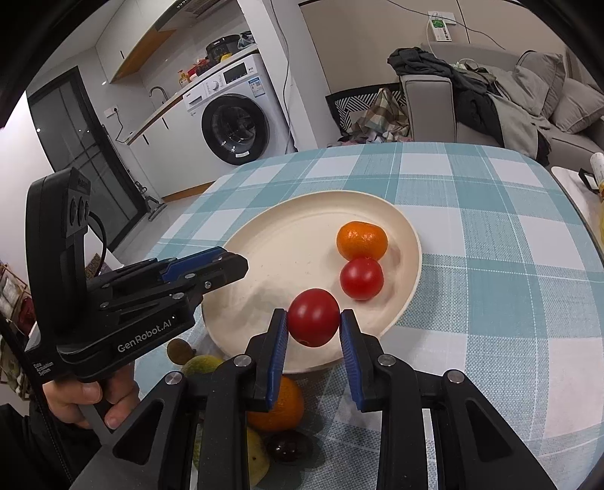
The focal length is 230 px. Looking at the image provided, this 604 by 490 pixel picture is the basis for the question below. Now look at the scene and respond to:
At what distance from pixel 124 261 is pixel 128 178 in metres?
0.910

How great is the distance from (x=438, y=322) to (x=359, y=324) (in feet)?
0.196

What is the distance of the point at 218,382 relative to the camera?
0.063 m

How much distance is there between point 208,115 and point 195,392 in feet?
5.095

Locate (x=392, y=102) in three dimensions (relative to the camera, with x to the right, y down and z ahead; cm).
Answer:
(51.6, -101.4, 116.7)

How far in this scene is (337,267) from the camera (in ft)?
0.684

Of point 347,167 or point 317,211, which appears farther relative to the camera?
point 347,167

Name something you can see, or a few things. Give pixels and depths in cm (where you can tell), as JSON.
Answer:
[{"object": "yellow-green pear", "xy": [201, 365]}, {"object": "red tomato", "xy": [314, 317], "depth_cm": 11.1}, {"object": "brown kiwi", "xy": [179, 351], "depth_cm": 17.4}, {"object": "dimpled orange mandarin", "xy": [361, 240], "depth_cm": 17.7}]

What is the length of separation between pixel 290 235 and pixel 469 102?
87.8cm

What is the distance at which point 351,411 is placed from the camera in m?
0.125

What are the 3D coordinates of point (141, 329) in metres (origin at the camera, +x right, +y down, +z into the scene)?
(-0.078, 0.032, 0.081)

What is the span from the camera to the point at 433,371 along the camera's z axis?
125 mm

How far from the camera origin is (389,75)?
1191mm

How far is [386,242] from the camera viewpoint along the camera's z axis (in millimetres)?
182

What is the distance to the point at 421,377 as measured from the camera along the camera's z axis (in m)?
0.066

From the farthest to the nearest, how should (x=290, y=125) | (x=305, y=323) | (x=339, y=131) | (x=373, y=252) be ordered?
1. (x=339, y=131)
2. (x=290, y=125)
3. (x=373, y=252)
4. (x=305, y=323)

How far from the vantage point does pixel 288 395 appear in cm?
11.9

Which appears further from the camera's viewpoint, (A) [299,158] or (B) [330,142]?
(B) [330,142]
